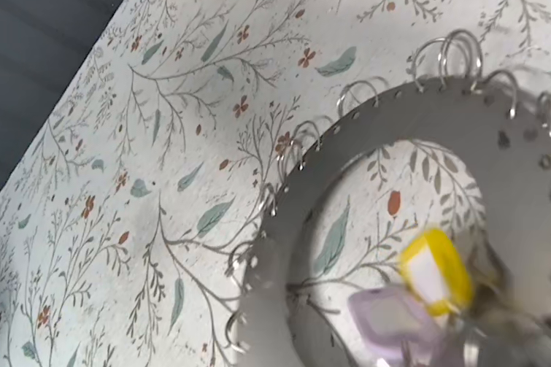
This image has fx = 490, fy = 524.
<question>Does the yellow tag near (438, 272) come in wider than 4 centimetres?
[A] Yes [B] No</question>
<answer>[B] No</answer>
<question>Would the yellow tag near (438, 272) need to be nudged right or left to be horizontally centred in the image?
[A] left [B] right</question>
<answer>[A] left</answer>
